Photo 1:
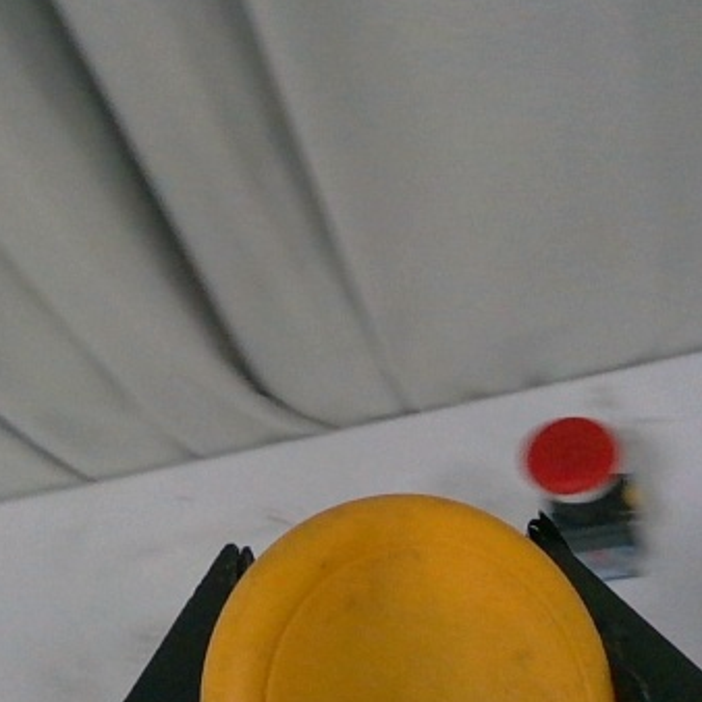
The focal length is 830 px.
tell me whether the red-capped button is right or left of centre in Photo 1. Right.
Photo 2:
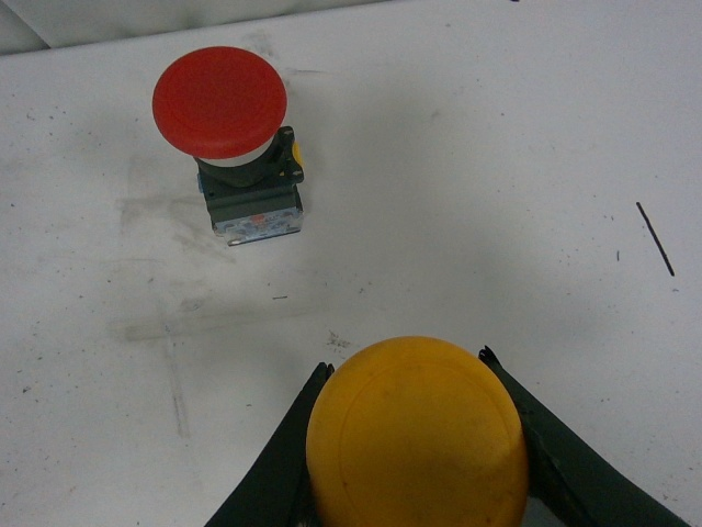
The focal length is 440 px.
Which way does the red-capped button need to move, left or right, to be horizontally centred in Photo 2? Right.
